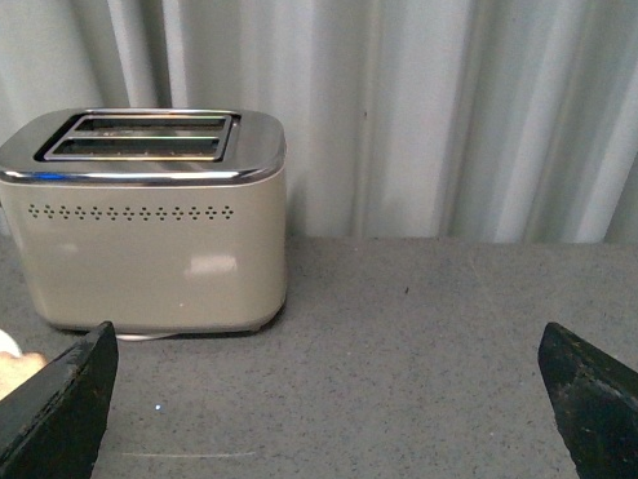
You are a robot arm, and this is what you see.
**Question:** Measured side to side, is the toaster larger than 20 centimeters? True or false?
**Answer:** true

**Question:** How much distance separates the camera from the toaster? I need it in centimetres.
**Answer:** 42.1

